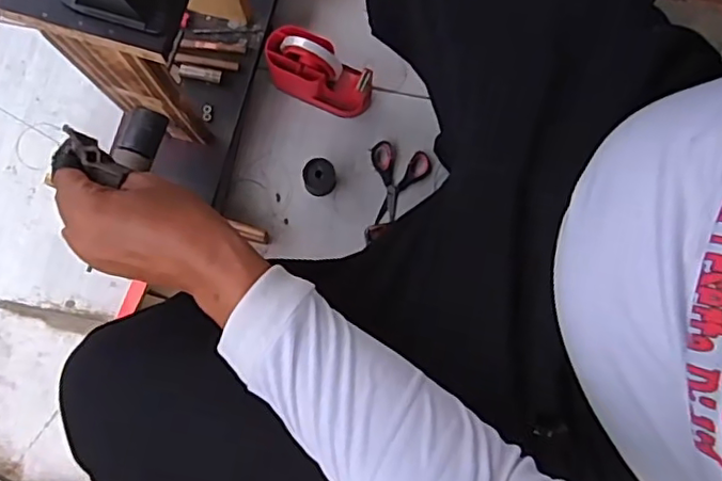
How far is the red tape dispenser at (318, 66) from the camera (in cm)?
85.0
